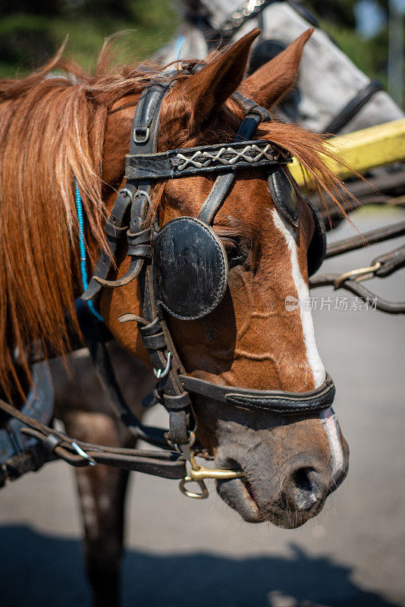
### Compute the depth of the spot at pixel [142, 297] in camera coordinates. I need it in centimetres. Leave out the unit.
91.5

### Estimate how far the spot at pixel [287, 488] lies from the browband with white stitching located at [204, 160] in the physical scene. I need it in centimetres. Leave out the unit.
42.4

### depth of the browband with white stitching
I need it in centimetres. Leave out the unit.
85.7

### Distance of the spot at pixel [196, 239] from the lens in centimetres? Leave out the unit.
83.7

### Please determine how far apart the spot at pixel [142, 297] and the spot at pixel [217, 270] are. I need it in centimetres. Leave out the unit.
13.1

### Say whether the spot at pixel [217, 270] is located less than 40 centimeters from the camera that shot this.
no

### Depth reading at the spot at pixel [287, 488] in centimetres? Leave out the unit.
88.2

